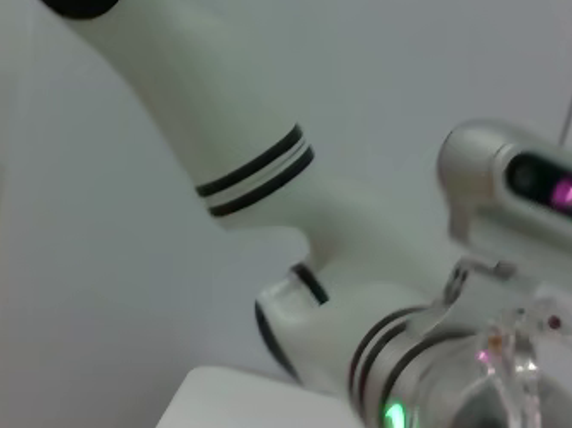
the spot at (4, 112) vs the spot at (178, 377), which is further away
spot at (4, 112)
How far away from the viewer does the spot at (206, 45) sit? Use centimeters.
44.9
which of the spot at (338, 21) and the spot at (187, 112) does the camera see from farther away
spot at (338, 21)
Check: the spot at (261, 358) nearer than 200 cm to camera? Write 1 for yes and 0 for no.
1
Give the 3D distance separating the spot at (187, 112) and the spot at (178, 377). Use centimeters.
38.7
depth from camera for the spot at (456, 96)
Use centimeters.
73.4
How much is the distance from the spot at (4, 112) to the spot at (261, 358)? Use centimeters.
88.2
